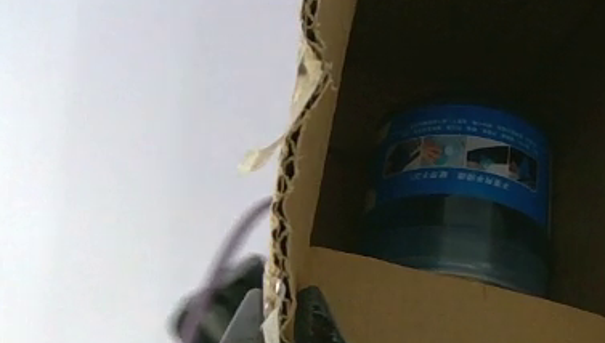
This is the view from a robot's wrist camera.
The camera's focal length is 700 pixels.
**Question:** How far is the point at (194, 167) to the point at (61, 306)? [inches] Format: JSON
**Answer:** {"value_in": 8.6}

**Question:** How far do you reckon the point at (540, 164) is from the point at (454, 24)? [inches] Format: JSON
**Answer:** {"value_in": 2.3}

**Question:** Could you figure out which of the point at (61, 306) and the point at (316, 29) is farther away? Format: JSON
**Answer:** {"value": "point at (61, 306)"}

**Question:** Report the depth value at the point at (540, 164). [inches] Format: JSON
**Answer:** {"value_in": 9.2}

